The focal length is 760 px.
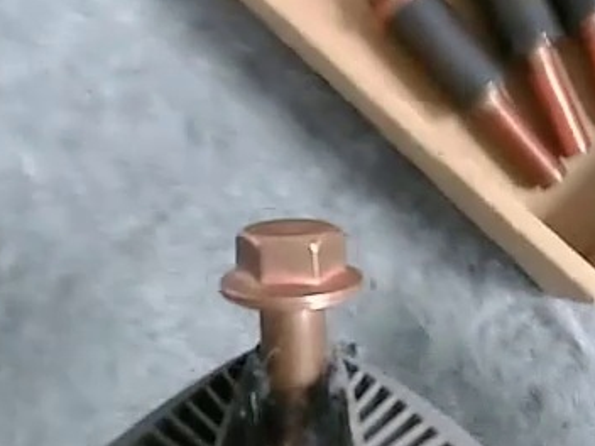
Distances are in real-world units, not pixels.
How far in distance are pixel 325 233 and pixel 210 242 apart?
125 mm

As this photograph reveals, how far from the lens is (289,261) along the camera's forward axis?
0.107 m

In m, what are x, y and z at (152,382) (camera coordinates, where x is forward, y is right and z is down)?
(0.228, -0.044, 0.048)

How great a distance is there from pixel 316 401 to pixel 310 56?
120 millimetres

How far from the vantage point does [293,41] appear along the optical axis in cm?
21.4

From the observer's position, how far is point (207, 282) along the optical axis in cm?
22.9

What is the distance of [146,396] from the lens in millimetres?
227

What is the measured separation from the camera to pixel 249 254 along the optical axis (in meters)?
0.112

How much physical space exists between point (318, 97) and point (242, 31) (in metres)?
0.031

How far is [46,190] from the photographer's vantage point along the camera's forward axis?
0.771ft

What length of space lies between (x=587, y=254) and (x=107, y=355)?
0.145 metres

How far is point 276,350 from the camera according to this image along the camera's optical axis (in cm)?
11.4

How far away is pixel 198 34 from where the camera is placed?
23.5 centimetres

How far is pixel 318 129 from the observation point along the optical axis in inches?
9.08

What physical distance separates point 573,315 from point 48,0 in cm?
18.4

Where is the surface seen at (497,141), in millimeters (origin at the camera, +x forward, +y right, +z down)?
(222, 58, -24)

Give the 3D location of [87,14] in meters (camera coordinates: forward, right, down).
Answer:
(0.238, -0.064, -0.064)

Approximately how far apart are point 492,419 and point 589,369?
31 mm
